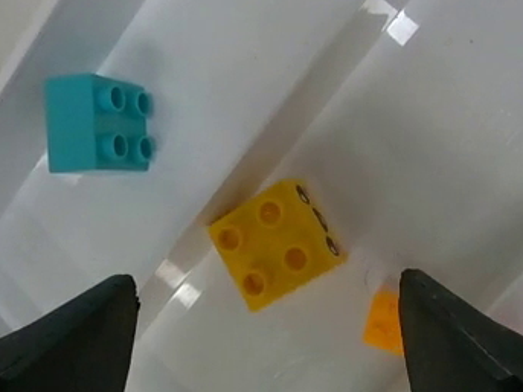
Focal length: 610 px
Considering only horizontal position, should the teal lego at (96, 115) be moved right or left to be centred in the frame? Right.
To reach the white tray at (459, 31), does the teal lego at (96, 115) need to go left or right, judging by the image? Right.
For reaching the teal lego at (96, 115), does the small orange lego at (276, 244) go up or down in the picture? Up.
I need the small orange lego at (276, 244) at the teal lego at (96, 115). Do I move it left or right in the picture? Left.
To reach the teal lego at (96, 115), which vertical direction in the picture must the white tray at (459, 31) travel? Down.
